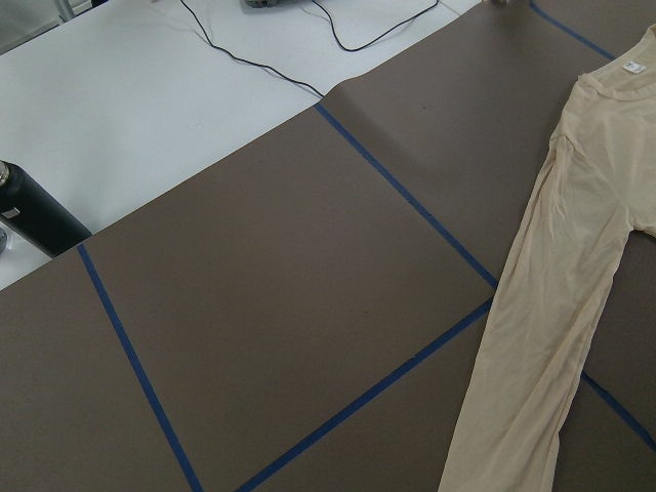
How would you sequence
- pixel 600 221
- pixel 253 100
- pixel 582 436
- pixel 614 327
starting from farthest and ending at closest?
pixel 253 100 → pixel 600 221 → pixel 614 327 → pixel 582 436

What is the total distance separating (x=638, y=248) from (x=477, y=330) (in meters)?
0.22

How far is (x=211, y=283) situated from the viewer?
24.05 inches

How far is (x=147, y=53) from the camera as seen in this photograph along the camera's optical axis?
1003mm

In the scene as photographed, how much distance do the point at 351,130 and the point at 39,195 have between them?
0.45 m

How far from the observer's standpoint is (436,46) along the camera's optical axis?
76.9 centimetres

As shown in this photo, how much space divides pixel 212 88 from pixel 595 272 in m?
0.74

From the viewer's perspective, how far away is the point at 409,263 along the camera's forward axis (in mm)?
593

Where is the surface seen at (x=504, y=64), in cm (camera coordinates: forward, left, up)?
(73.4, -27.2, 28.5)

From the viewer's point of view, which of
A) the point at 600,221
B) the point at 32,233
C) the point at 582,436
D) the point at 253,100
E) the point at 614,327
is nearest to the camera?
the point at 582,436

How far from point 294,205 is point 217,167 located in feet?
0.46

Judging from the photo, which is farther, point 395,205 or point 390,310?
point 395,205

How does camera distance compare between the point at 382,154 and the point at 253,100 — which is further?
the point at 253,100

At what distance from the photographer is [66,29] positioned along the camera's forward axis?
107.4cm

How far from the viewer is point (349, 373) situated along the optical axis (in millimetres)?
536

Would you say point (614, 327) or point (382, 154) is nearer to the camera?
point (614, 327)

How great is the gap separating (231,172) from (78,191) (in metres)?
0.34

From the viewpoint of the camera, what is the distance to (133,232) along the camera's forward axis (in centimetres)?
66.3

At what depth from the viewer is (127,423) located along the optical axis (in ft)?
1.76

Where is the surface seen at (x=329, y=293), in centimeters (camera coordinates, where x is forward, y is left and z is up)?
(58.5, -0.1, -5.5)

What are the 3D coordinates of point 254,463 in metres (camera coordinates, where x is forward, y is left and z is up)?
(0.503, 0.078, -0.227)

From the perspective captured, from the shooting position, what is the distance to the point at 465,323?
549mm

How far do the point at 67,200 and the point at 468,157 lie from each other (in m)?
0.68
